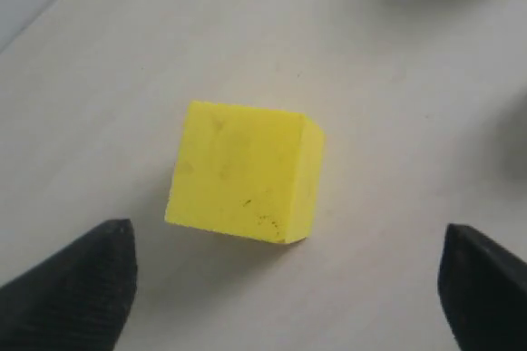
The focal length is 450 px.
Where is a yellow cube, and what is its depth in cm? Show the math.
Location: (247, 173)
Endpoints: (235, 235), (259, 108)
Size in the image = sqrt((259 - 235)^2 + (235 - 108)^2) = 129 px
Real size: about 5.9 cm
Distance = focal length * real size / size in the image = 450 * 5.9 / 129 = 20.6 cm
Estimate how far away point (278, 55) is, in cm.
27.6
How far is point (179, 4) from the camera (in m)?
0.299
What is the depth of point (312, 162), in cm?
23.1
